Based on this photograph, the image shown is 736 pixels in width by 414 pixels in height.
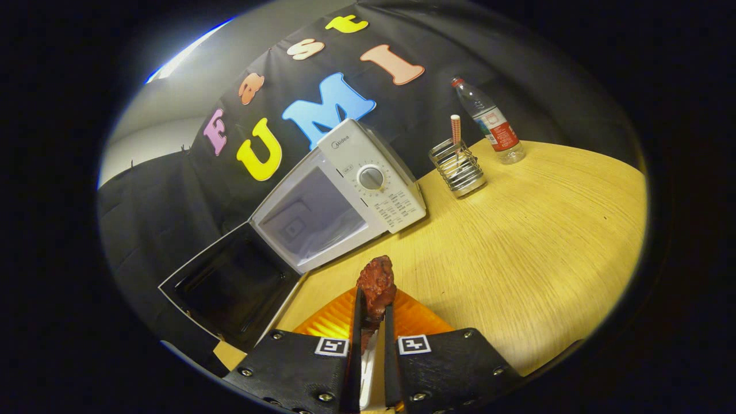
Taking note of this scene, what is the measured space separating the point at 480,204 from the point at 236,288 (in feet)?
1.655

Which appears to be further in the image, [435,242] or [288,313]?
[288,313]

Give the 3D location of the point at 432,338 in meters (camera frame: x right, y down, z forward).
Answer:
(0.026, 0.063, 0.063)

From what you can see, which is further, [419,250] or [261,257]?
[261,257]

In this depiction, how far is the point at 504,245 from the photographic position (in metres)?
0.160

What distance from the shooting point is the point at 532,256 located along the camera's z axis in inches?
4.70

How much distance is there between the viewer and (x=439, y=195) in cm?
40.0

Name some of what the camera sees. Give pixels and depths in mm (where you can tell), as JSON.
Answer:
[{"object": "counter", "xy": [517, 229], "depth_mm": 162}, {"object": "orange plate", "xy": [327, 319], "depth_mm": 90}, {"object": "food", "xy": [376, 284]}, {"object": "microwave", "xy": [339, 195], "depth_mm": 368}]

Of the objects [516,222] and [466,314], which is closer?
[466,314]

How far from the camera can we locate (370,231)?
374mm

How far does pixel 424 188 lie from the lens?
51.5 centimetres

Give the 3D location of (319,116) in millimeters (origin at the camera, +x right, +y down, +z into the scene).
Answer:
(-226, -473, 671)

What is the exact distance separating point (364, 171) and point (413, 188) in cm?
11.0

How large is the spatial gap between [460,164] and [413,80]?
55.9cm

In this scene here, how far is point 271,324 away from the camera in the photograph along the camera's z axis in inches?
11.44

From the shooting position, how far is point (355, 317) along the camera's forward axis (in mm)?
92

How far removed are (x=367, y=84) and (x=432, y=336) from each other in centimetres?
84.5

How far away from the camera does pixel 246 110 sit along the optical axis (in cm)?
71.3
